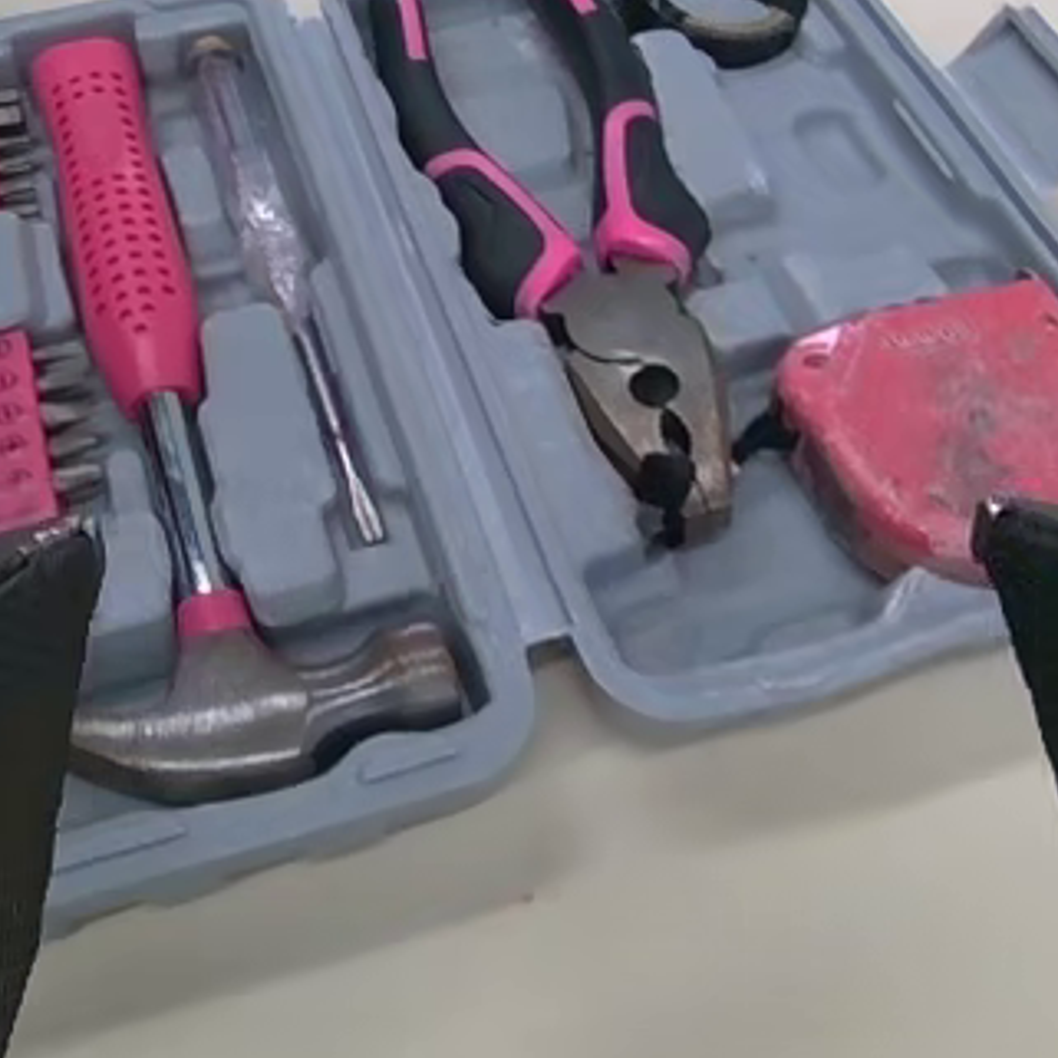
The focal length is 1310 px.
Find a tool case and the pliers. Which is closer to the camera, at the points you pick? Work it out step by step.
Tool case: pixel (865, 176), depth ≈ 27.3 cm
Pliers: pixel (641, 357), depth ≈ 24.0 cm
Compare the depths: 24.0 < 27.3
Closer to the camera: pliers
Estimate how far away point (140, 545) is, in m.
0.223
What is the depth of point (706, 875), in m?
0.203
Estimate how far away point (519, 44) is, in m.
0.304
